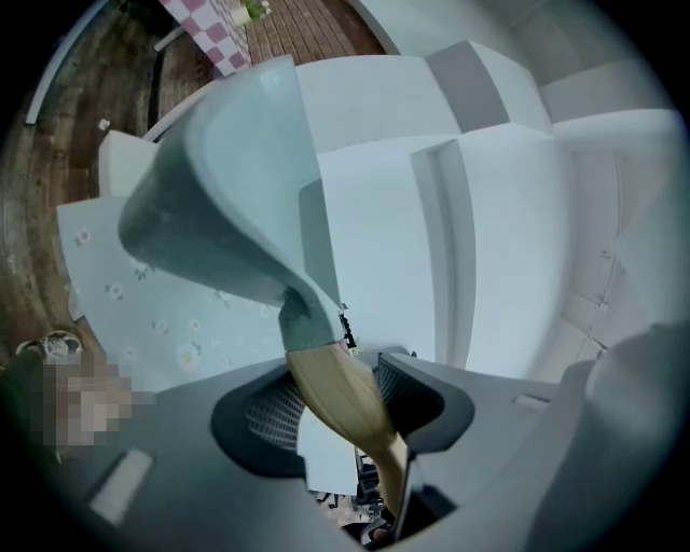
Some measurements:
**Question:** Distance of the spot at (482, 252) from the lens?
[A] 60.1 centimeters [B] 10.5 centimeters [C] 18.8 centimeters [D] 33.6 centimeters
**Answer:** [A] 60.1 centimeters

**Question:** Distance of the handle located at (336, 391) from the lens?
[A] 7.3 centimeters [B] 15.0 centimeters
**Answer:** [A] 7.3 centimeters

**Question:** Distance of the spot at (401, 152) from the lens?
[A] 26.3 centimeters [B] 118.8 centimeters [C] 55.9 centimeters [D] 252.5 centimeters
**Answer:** [C] 55.9 centimeters

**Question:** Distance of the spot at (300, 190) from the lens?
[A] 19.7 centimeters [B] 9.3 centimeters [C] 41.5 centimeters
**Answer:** [A] 19.7 centimeters

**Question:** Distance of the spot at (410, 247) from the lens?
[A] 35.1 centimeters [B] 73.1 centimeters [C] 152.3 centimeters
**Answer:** [B] 73.1 centimeters

